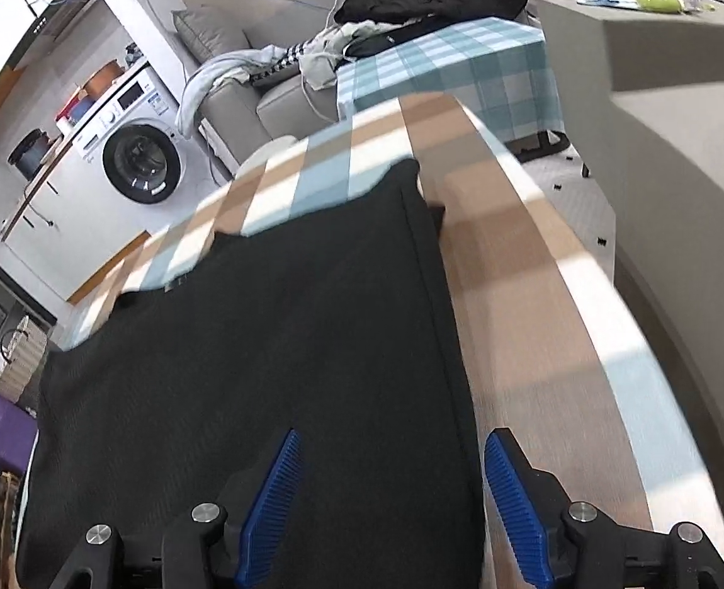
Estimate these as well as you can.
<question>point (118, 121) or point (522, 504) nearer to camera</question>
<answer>Point (522, 504)</answer>
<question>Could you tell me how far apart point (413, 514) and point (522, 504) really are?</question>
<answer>~9.0 centimetres</answer>
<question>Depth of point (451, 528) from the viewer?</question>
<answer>~13.8 centimetres</answer>
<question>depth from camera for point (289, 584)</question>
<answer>~14.2 centimetres</answer>
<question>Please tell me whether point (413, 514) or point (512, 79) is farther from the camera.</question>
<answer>Point (512, 79)</answer>
